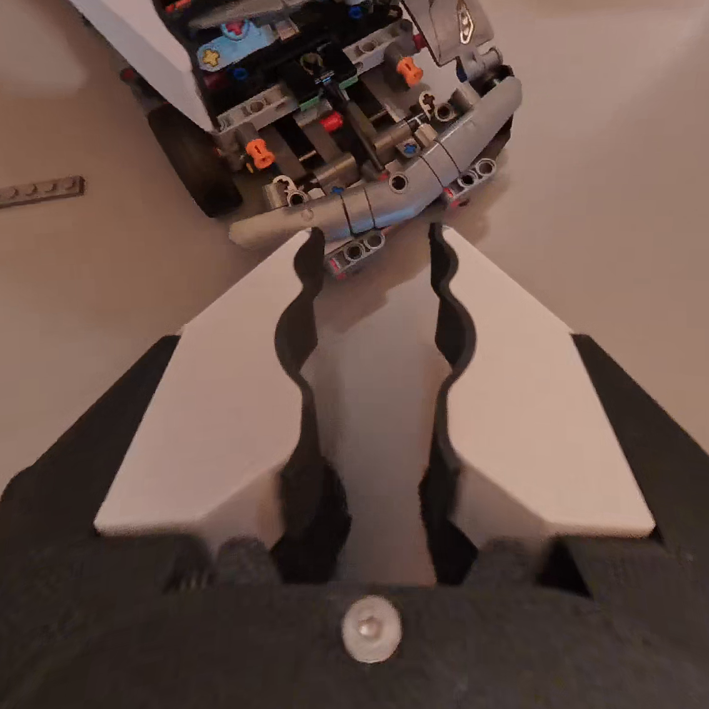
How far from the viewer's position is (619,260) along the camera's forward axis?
180mm

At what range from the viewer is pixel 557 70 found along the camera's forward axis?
0.646 feet

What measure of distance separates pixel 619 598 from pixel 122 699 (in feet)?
0.166

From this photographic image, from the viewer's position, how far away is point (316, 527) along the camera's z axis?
0.565 feet

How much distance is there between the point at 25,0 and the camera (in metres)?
0.233

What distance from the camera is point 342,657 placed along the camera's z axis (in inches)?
2.07

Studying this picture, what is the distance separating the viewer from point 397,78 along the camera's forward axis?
0.159 metres

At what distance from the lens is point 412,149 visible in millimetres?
158

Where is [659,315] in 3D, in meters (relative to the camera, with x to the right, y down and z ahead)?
(0.111, -0.016, 0.175)

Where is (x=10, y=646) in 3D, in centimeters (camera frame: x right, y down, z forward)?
(-3.4, 2.8, 5.8)

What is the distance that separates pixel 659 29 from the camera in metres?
0.195

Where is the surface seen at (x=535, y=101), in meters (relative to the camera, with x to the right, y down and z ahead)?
(0.078, -0.109, 0.195)

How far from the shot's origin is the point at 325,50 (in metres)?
0.156
